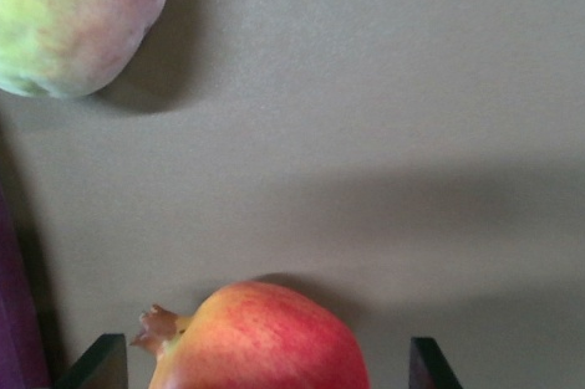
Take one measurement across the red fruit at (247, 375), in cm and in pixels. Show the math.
Actual span ≈ 7.0 cm
Edge pixels: (153, 375), (366, 375)
Apparent span = 366 - 153 = 213 px
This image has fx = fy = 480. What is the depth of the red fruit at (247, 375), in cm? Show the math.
Depth = focal length × actual span / apparent span = 480 × 7.0 / 213 = 15.8 cm
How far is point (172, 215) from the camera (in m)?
0.209
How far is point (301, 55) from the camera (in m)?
0.195
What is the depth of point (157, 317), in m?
0.178
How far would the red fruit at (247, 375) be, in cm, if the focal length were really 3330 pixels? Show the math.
Depth = focal length × actual span / apparent span = 3330 × 7.0 / 213 = 109.4 cm
